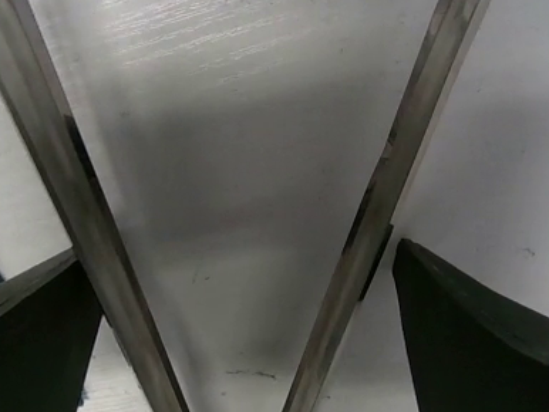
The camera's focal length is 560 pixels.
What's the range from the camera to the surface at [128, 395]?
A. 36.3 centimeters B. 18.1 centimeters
B
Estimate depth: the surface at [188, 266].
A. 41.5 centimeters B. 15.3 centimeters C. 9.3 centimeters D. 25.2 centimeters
B
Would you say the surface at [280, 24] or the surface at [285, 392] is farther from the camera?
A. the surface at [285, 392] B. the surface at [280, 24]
A
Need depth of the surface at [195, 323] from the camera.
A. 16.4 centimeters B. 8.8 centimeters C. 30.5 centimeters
A
